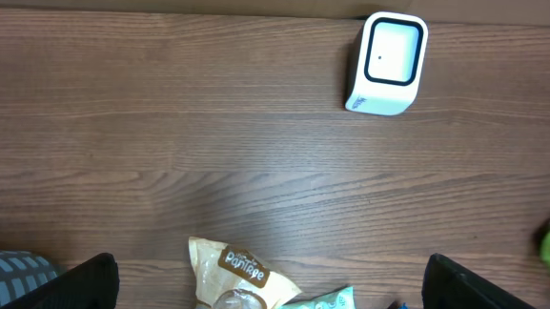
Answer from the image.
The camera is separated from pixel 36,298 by 0.066 meters.
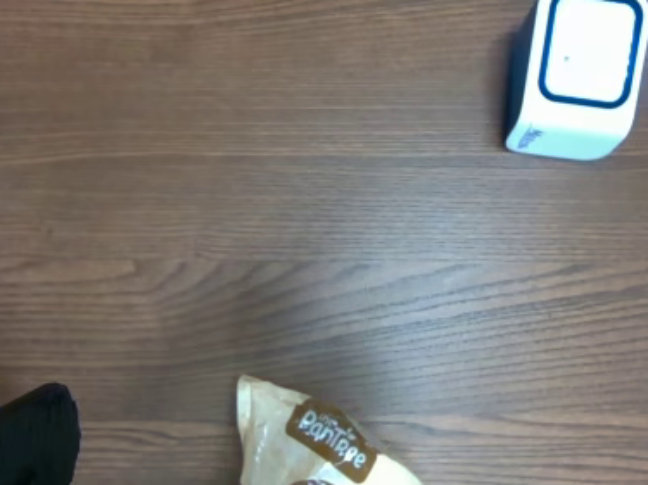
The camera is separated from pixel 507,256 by 0.460 meters.
